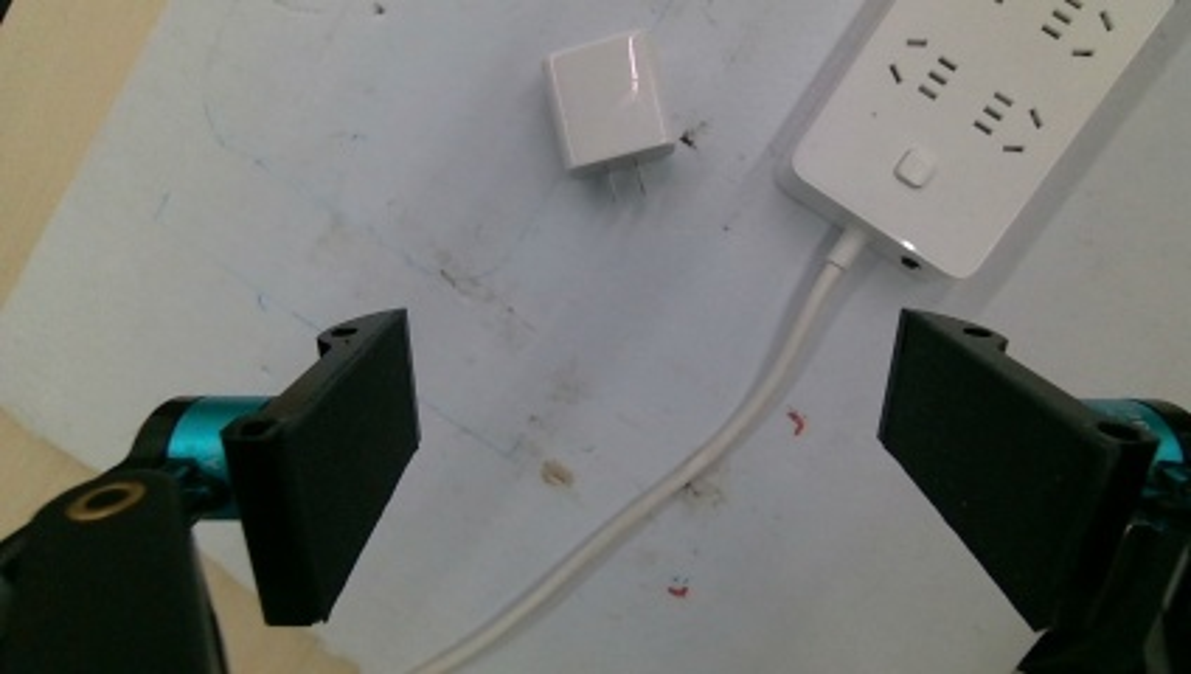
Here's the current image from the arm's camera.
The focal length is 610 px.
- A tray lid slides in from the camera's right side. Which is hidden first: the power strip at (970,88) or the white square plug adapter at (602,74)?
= the power strip
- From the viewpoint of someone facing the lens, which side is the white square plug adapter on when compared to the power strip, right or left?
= right
